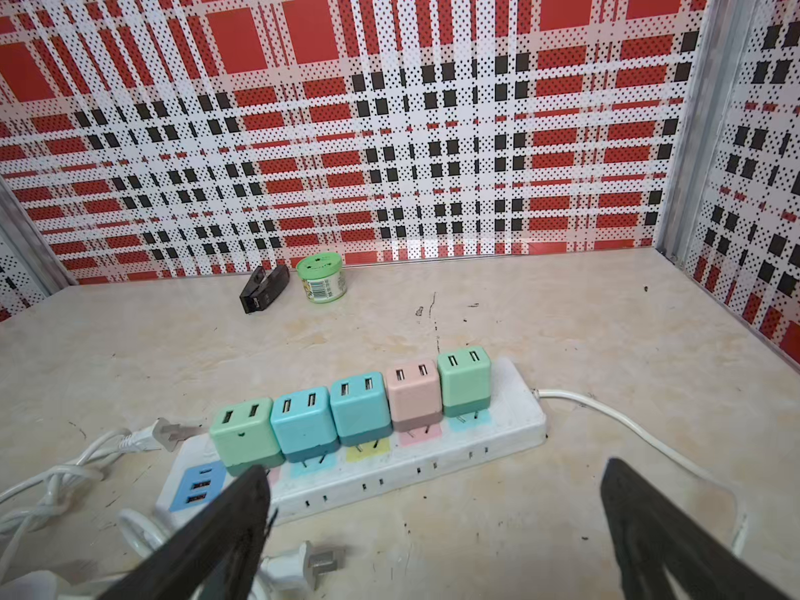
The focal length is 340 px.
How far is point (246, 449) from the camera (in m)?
0.243
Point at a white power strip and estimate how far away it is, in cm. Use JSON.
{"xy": [356, 473], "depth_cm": 24.7}
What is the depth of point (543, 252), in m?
0.627
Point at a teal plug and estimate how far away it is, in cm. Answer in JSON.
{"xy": [360, 403], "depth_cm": 24.6}
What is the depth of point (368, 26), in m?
0.486
